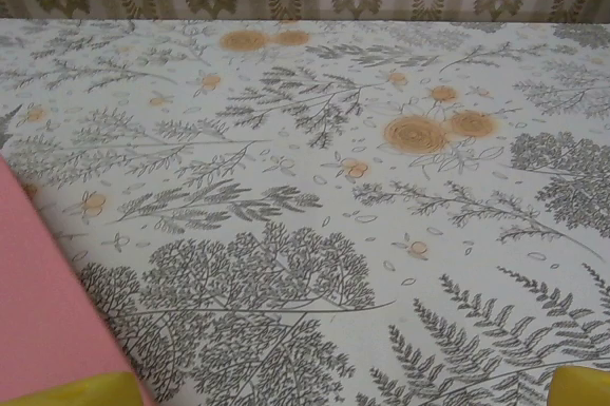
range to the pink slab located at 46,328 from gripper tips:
0.118 m
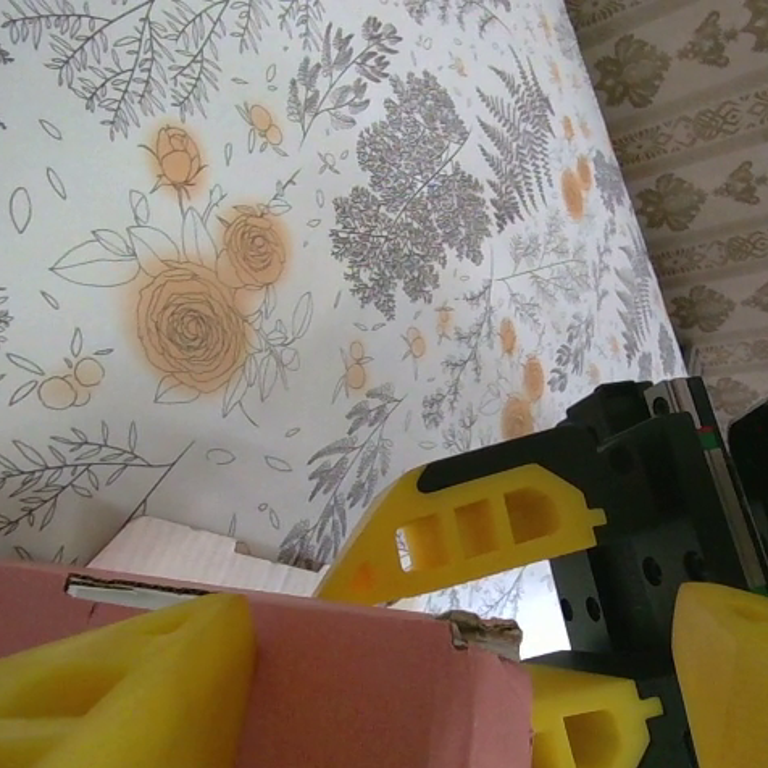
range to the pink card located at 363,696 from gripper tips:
0.017 m
